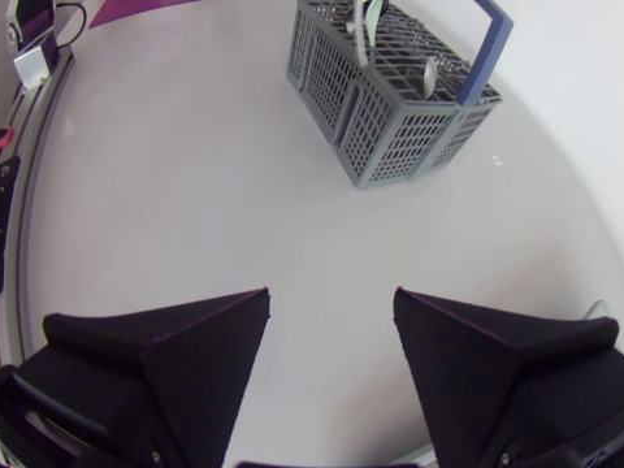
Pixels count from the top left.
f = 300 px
which one closer to camera, point (x=286, y=336) or point (x=342, y=243)?
1: point (x=342, y=243)
2: point (x=286, y=336)
2

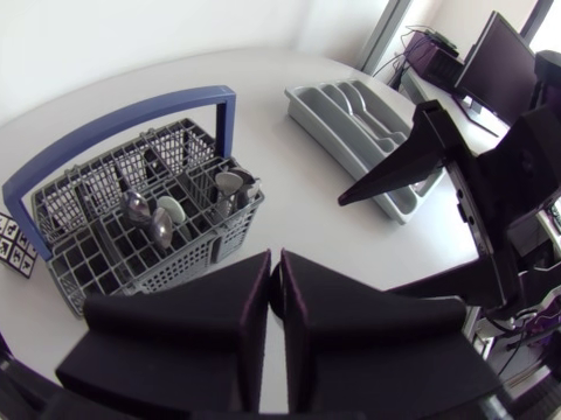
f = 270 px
which one closer to camera, the basket at (x=89, y=250) or point (x=157, y=124)?
1: the basket at (x=89, y=250)
2: point (x=157, y=124)
1

